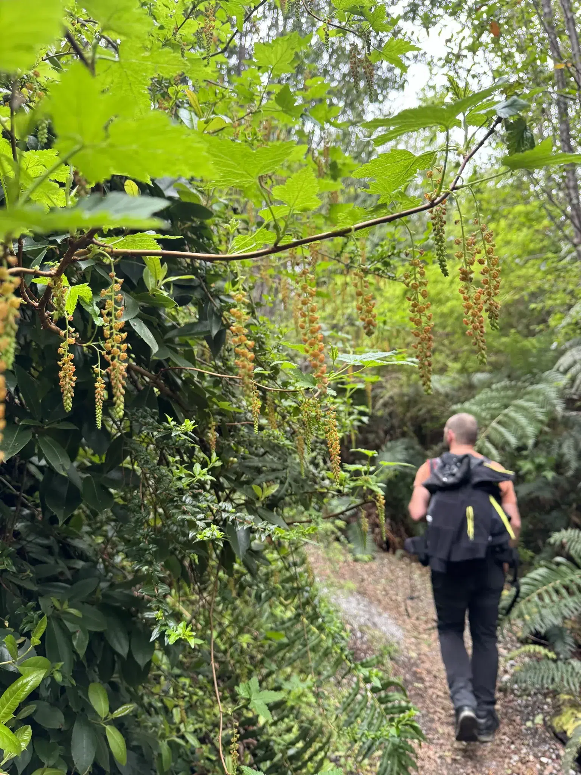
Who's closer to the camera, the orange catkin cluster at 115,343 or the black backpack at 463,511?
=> the orange catkin cluster
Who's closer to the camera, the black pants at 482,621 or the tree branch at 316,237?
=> the tree branch
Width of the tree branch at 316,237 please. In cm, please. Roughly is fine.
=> 1 centimetre
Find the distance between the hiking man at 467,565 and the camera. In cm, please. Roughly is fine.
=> 317 centimetres
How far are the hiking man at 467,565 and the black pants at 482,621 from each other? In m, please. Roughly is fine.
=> 0.28 metres
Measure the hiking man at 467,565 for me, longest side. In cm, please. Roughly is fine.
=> 162 centimetres
